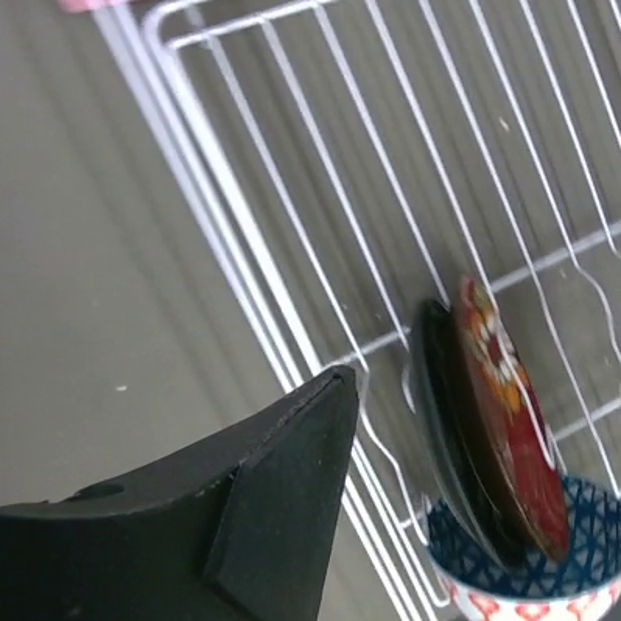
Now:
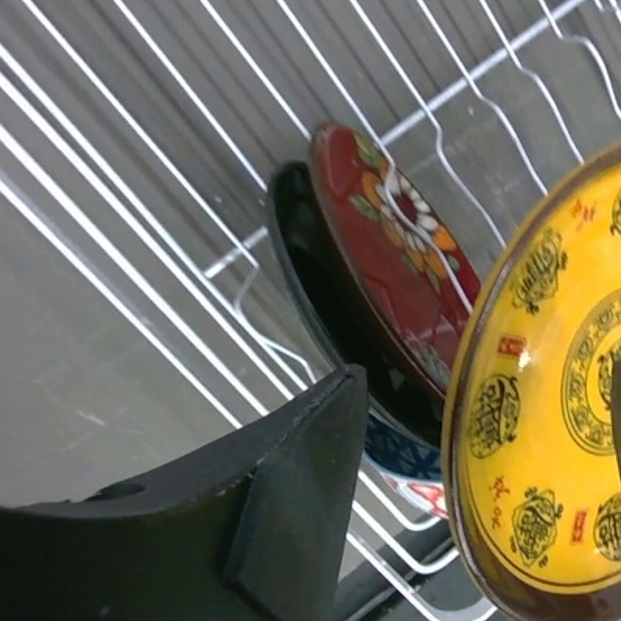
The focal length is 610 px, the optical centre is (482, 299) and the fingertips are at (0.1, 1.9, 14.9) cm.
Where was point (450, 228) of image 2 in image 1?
[528, 367]
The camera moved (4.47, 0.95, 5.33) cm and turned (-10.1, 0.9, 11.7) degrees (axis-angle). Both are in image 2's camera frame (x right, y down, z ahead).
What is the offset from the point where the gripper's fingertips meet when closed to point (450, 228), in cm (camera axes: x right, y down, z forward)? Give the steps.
In image 1: (528, 367)
Lens distortion: small
With the camera's turn undone = (528, 367) rotated by (10.1, -0.9, -11.7) degrees = (520, 250)
Parallax in x = 520 - 450 = 70 px
Pixels from centre = 520 - 482 = 38 px
Depth = (focal length * move right - pixels from centre * move ahead) / parallax = (610 * 4.47 - 38 * 5.33) / 70 = (2726.7 - 202.54) / 70 = 2524.16 / 70 = 36.1 cm
Right of the camera = (x - centre x) * depth / focal length = (450 - 482) * 36.1 / 610 = -1.9 cm
Down from the camera = (y - centre y) * depth / focal length = (228 - 299) * 36.1 / 610 = -4.2 cm
From the fingertips = (right, down, depth) - fingertips = (-1.9, -4.2, 36.1) - (0.1, 1.9, 14.9) = (-2.0, -6.1, 21.2) cm
Would closing now pinch that exact spot? no
